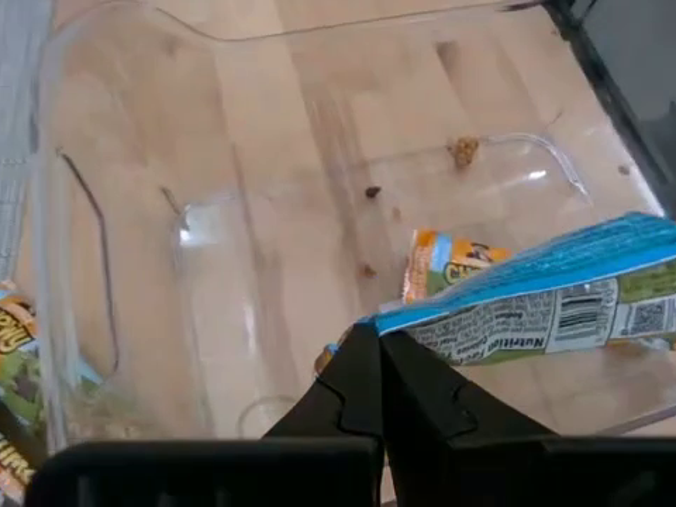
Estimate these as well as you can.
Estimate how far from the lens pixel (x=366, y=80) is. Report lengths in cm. 28.3 cm
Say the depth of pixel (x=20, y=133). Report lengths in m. 0.247 m
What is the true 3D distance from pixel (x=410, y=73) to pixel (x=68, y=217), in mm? 214 mm
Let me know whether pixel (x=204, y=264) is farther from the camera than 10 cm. yes
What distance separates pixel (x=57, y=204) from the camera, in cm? 23.1 cm
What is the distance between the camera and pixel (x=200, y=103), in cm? 26.5 cm
